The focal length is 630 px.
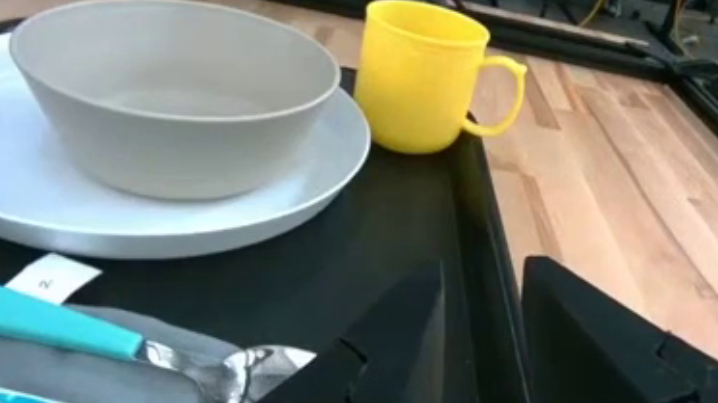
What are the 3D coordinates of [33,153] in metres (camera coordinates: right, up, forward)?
(-0.182, 0.028, 0.378)

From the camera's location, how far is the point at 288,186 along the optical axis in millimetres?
379

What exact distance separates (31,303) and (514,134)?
38.4cm

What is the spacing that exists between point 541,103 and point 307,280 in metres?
0.375

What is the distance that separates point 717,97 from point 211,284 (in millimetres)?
678

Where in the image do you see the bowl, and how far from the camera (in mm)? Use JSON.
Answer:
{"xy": [170, 91], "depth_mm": 445}

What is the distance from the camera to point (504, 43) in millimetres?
744

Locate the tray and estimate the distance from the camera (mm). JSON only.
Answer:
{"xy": [267, 294], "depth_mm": 310}

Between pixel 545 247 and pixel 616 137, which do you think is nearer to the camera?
pixel 545 247

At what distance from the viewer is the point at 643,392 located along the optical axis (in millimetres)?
60

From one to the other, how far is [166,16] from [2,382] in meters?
0.265

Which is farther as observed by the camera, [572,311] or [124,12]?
[124,12]

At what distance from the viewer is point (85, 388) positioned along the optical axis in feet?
0.805

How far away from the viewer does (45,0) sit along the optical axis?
0.596 m

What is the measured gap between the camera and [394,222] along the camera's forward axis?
0.380 meters

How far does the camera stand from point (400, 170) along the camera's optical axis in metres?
0.434

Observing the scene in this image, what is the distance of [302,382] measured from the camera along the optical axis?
0.214 ft

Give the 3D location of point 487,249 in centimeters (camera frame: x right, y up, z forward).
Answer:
(7.2, -2.7, 34.5)

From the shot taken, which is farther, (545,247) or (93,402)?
(545,247)

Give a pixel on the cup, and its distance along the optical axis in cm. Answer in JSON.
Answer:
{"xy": [425, 76], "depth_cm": 41.4}
